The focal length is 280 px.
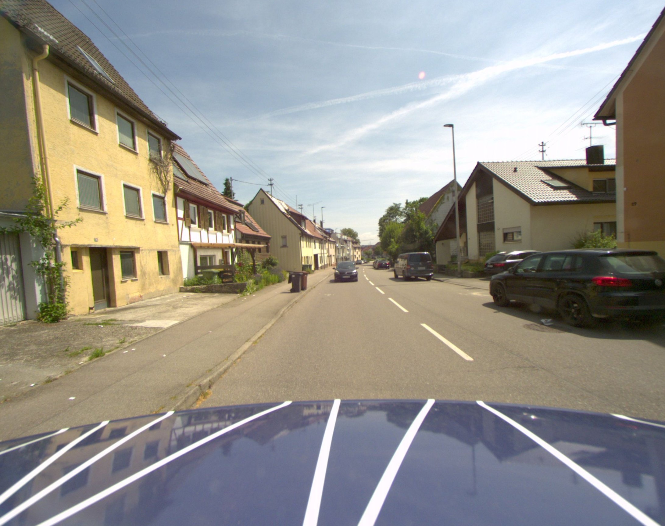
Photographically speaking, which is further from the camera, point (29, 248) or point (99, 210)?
point (99, 210)

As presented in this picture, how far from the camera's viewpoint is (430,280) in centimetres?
1838

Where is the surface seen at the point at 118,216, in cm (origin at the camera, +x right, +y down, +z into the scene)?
(-725, -157, 960)

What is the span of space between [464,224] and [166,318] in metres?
26.5

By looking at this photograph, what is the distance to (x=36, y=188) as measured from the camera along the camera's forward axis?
702cm

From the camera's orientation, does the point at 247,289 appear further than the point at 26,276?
Yes

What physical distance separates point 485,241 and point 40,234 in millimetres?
24224

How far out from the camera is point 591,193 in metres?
16.7

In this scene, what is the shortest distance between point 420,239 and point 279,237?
1896cm

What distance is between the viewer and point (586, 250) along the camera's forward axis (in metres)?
15.2

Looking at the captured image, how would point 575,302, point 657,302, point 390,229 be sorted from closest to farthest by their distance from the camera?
point 657,302
point 575,302
point 390,229

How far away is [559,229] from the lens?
16.6 metres

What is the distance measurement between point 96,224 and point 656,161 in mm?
18393

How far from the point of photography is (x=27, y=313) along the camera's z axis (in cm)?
664

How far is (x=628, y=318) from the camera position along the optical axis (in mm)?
4938

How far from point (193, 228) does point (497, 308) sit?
45.7ft

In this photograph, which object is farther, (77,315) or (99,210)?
(99,210)

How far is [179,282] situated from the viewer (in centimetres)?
1266

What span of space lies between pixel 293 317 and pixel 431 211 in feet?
104

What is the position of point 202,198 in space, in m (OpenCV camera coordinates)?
(-6.98, -3.47, 15.12)

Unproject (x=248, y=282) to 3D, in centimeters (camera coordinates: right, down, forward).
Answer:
(-415, 96, 1389)

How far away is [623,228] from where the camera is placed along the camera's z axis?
10244 millimetres

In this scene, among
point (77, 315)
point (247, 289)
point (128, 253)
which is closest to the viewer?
point (77, 315)
